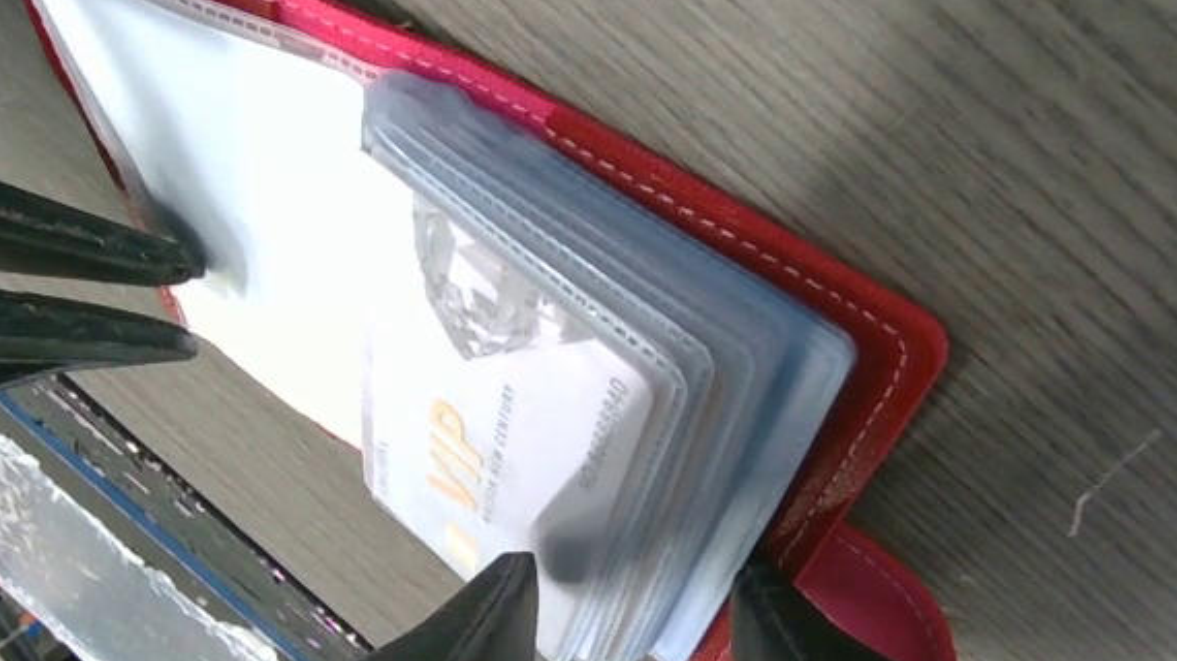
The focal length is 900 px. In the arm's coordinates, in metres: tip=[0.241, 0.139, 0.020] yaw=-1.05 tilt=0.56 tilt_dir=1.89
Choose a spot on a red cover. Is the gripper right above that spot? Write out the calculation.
Red cover: at (864, 379)
Going straight down, the gripper lands at: (628, 573)
Error right in the image ≈ 0.030 m
Error up in the image ≈ 0.048 m
Image right, in the arm's axes = (cos(yaw), sin(yaw)) = (cos(-1.05), sin(-1.05)) = (0.498, -0.867)
Image up, in the arm's axes = (-sin(yaw), cos(yaw)) = (0.867, 0.498)
Move = error right × image right + error up × image up = 0.030 × (0.498, -0.867) + 0.048 × (0.867, 0.498) = (0.057, -0.002) m
New position = tip + move = (0.241, 0.139) + (0.057, -0.002) = (0.298, 0.137) m
Distance to move = √(0.057² + (-0.002)²) = 0.057 m
Lined up (within 0.02 m)? 0.057 ≥ 0.02, so no
